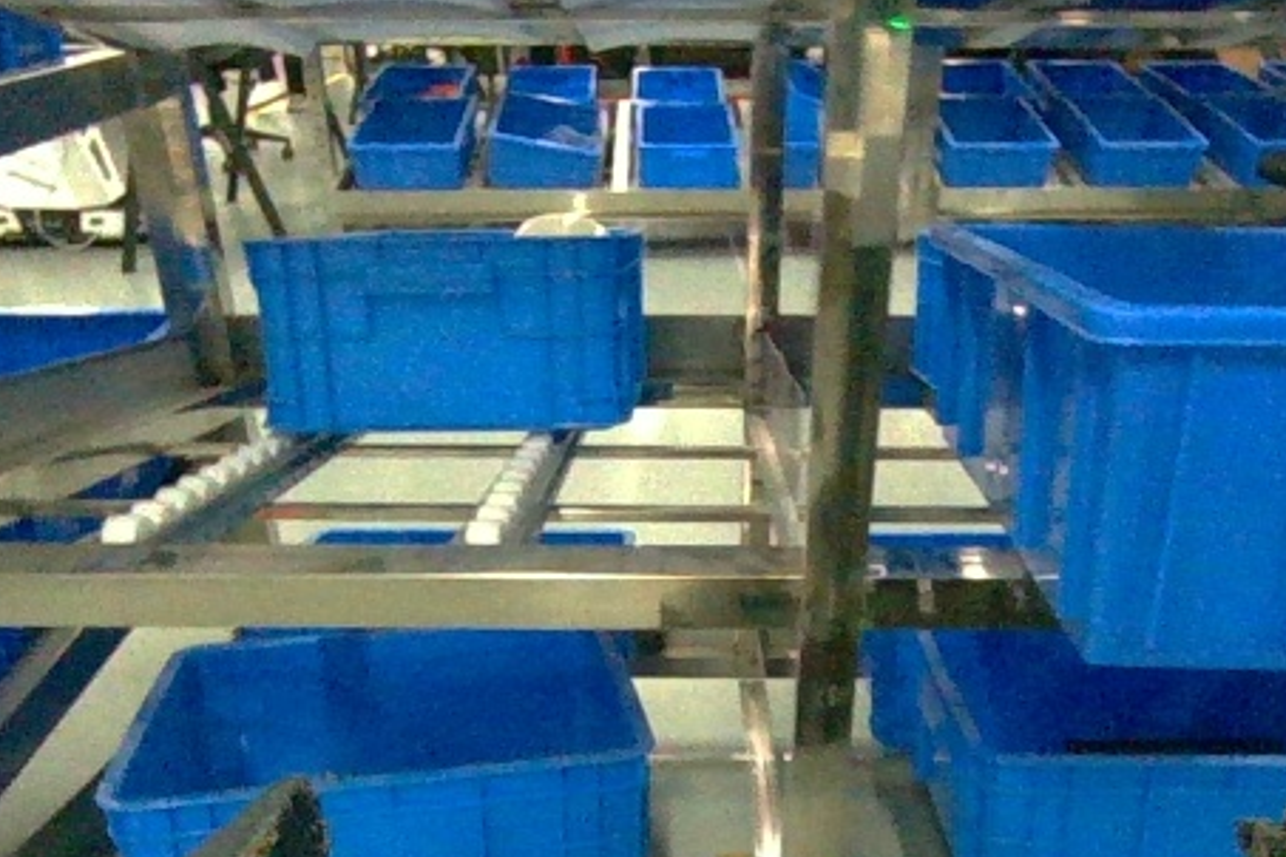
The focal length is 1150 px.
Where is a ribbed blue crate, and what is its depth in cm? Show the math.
Location: (449, 844)
Edge pixels: (103, 804), (645, 791)
Size in pixels = √((645 − 103)² + (804 − 791)²) = 542 px
Actual size ≈ 40.7 cm
Distance = focal length × actual size ÷ size in pixels = 1150 × 40.7 ÷ 542 = 86.4 cm
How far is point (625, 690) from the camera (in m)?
1.034
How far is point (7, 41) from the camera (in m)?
1.060
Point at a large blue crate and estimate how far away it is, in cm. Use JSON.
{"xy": [1094, 787], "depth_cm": 93.6}
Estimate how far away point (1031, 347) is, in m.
0.613
